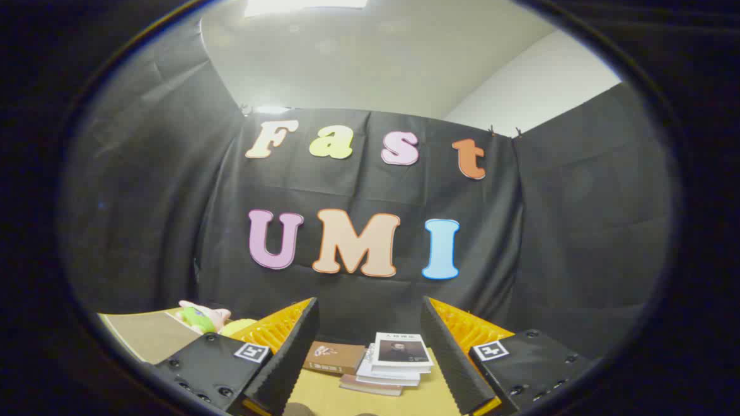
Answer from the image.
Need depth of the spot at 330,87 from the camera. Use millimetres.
1650
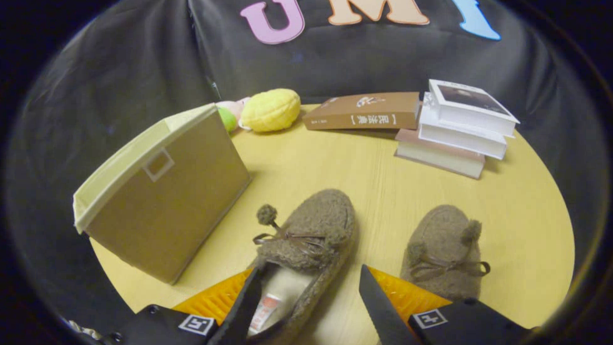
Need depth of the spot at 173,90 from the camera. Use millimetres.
755
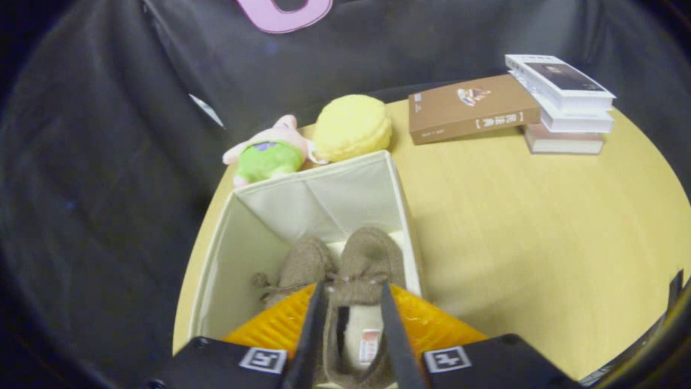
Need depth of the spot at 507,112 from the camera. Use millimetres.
361
